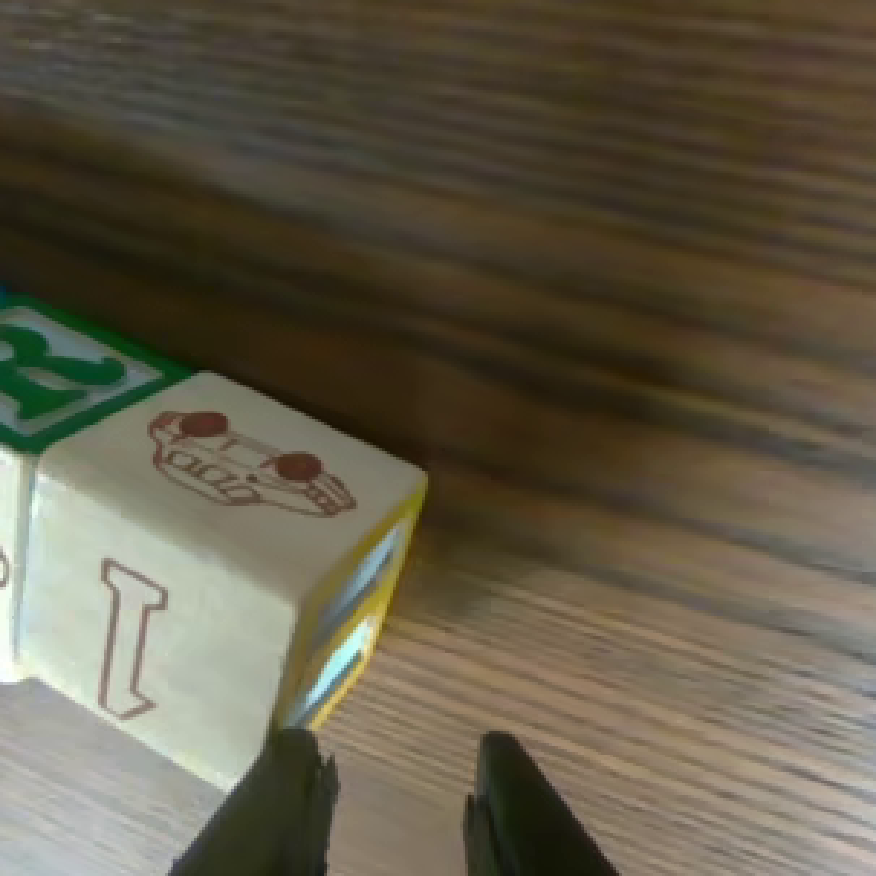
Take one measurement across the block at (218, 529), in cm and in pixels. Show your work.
True span ≈ 3.9 cm
Edge pixels: (125, 728), (277, 404)
Span in the image = √((277 − 125)² + (728 − 404)²) = 358 px
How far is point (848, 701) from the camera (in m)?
0.098
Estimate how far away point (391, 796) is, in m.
0.128
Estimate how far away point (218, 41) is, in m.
0.101
